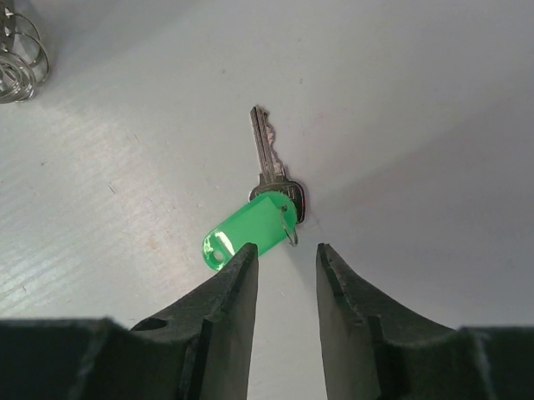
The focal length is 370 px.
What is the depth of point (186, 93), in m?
0.16
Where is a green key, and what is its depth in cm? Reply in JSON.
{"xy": [260, 224], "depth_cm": 16.5}
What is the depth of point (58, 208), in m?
0.17
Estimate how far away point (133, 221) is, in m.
0.17
